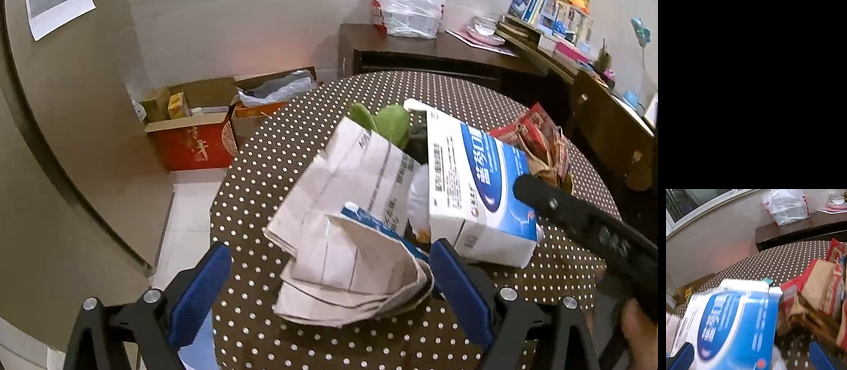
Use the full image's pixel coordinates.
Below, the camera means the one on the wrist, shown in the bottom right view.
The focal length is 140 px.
The blue-and-white carton seen at (734,340) is at a depth of 4.9 in.
Between the white plastic bag seen at (784,207) and the surface at (786,314), the more distant from the lens is the white plastic bag seen at (784,207).
The distance from the camera to the surface at (807,337) is 5.7 in.
The z-distance from the camera to the surface at (701,231) is 42.8 in.
The z-distance from the camera to the surface at (739,237) is 44.4 in.
The blue-and-white carton seen at (734,340) lies at a distance from the white plastic bag seen at (784,207) of about 34.7 in.
Relative to the camera, the surface at (838,291) sits at a depth of 4.8 in.
